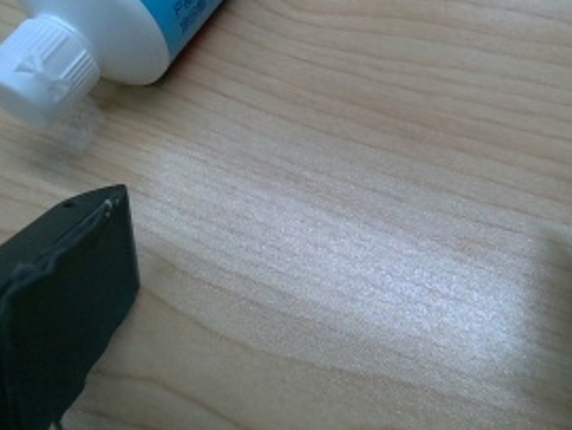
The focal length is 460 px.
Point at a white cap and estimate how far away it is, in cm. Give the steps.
Position in the image: (41, 68)
Edge pixels: (5, 108), (77, 36)
Size in pixels = sqrt((77 - 5)^2 + (108 - 36)^2) = 102 px
Real size: about 2.1 cm
Distance = focal length * real size / size in pixels = 460 * 2.1 / 102 = 9.5 cm
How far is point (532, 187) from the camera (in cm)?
10.9
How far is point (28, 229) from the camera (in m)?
0.07
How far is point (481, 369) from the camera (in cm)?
9.2
